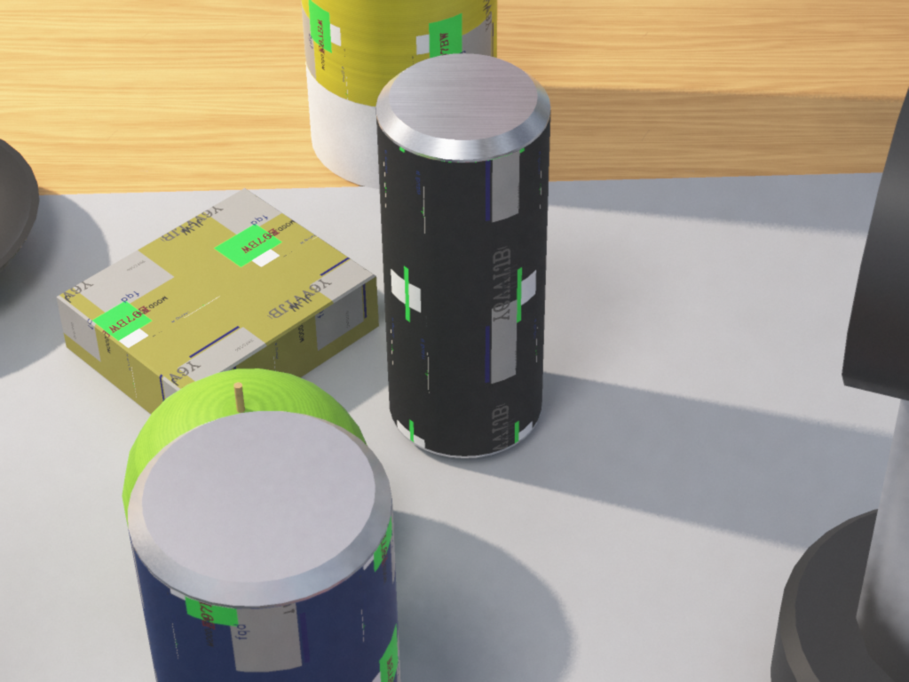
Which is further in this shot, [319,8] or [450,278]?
[319,8]

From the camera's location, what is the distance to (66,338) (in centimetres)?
69.7

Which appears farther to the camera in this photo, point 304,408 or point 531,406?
point 531,406

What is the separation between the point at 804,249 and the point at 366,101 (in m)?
0.177

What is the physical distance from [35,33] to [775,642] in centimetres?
45.4

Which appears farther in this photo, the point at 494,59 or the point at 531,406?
the point at 531,406

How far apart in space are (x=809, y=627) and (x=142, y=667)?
20.2 centimetres

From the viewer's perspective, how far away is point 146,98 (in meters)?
0.817

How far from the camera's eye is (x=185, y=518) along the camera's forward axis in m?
0.476

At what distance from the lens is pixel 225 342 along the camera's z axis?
66.5 cm

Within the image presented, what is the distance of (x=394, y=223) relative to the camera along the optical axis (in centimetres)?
59.9

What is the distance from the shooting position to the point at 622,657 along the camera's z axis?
1.957 ft

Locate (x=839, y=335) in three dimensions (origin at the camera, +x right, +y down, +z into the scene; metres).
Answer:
(0.140, -0.002, 0.703)

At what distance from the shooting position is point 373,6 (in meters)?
0.711

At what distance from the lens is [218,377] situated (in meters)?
0.592

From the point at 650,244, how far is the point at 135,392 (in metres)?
0.205

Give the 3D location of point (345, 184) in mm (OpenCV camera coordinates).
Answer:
(-43, -62, 773)

